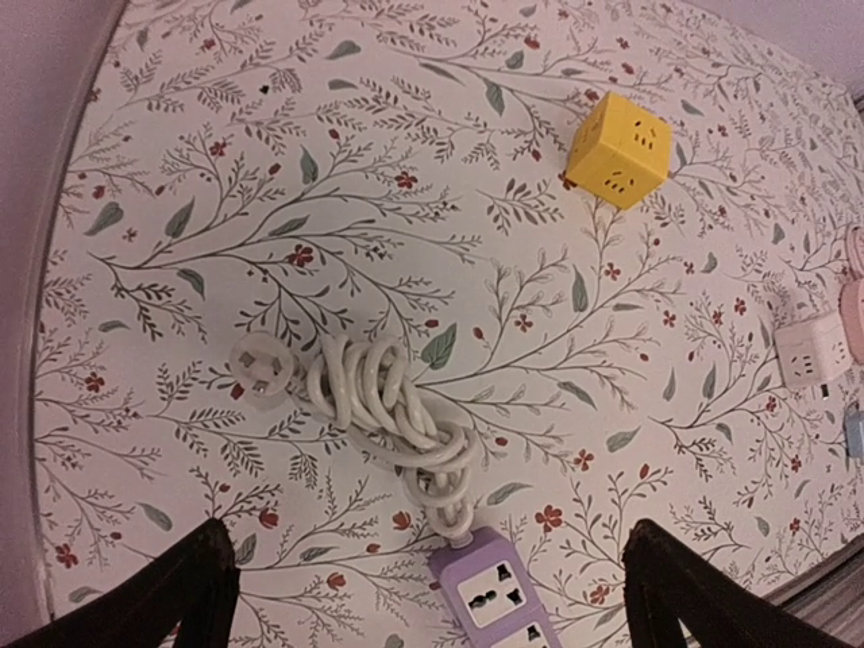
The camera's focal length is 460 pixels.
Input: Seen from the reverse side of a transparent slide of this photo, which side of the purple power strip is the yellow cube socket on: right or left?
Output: Left.
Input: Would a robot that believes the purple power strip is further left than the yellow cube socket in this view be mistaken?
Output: No.
